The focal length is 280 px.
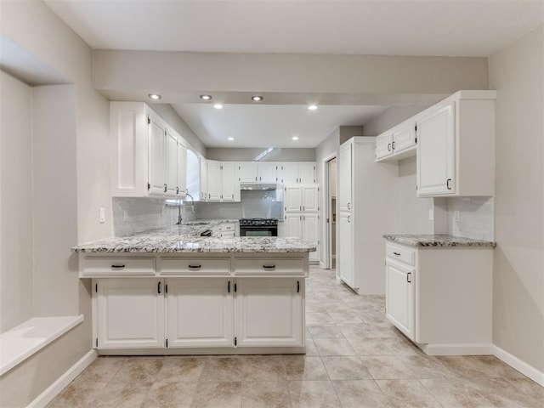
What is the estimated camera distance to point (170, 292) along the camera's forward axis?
225cm

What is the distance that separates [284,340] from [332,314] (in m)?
1.14

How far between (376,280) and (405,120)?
2.17 m

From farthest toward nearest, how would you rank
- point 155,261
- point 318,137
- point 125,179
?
point 318,137 → point 125,179 → point 155,261

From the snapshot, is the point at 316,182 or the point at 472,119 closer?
the point at 472,119

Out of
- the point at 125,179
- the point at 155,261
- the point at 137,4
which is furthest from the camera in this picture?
the point at 125,179

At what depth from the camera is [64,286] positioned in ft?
6.86

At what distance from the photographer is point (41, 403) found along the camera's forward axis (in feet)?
5.61

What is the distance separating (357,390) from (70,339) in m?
2.06

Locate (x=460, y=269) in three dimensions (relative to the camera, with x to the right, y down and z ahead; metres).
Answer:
(1.60, 0.55, 2.37)

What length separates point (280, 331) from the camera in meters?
2.27

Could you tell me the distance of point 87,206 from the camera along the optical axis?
2.21m

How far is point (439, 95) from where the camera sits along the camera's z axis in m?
2.47

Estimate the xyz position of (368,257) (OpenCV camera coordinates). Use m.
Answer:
(1.36, 0.76, 3.92)

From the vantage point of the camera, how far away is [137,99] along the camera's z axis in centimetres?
256

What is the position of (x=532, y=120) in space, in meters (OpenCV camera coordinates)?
(1.90, -0.61, 2.03)

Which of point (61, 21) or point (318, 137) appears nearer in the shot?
point (61, 21)

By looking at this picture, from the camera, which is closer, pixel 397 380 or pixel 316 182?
pixel 397 380

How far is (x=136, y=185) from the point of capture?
256cm

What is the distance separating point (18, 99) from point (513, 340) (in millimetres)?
4087

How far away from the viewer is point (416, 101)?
8.54 ft

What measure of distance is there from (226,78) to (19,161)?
64.3 inches

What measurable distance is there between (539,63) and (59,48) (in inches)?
133
